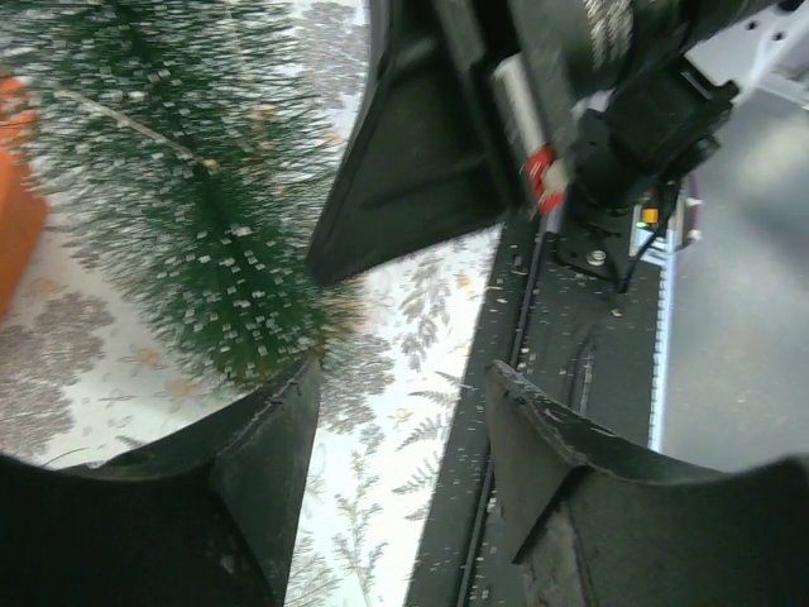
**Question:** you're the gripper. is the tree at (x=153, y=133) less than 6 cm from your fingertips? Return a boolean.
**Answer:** false

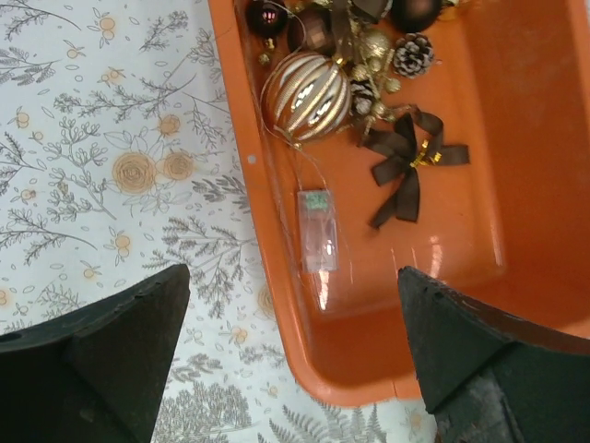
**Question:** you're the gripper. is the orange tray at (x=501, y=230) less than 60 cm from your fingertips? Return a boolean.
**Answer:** true

